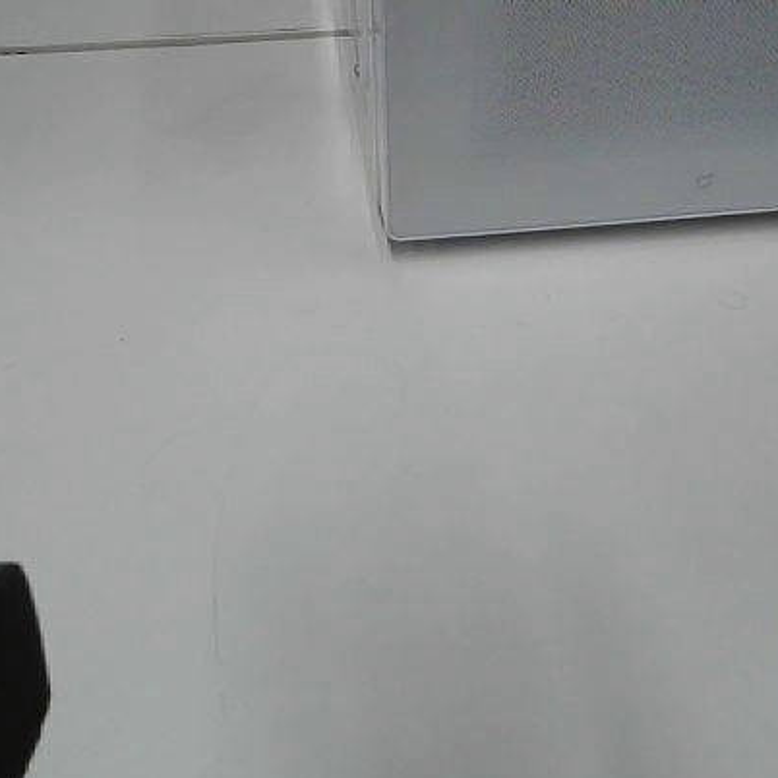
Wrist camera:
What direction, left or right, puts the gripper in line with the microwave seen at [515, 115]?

right

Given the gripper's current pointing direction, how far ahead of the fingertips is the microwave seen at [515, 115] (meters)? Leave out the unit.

0.393

